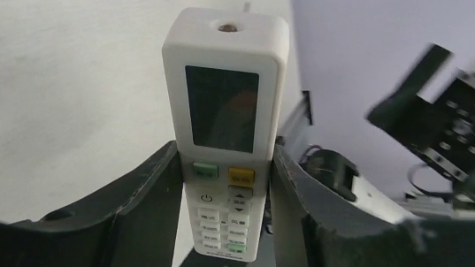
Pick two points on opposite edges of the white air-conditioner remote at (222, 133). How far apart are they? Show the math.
Physical size ≈ 3.4 cm
Opposite edges: (174, 126), (274, 141)
Size in pixels = √((274 − 174)² + (141 − 126)²) = 101 px
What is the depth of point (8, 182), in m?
0.23
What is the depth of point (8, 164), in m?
0.23
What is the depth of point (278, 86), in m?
0.10
